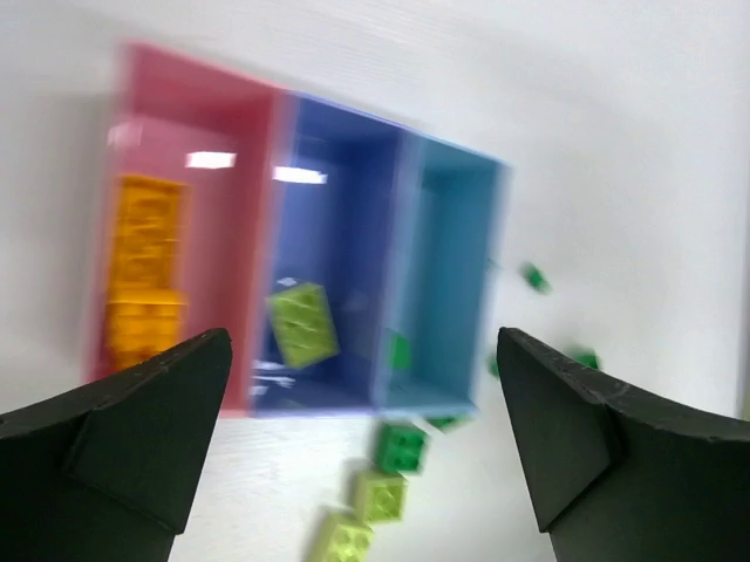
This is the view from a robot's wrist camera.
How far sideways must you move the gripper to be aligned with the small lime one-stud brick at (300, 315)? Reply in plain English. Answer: Laterally, the small lime one-stud brick at (300, 315) lies away from the gripper tips by 4.3 cm left.
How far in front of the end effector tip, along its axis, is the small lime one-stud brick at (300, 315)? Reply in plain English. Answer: The along-axis distance from the fingertips to the small lime one-stud brick at (300, 315) works out to 8.7 cm.
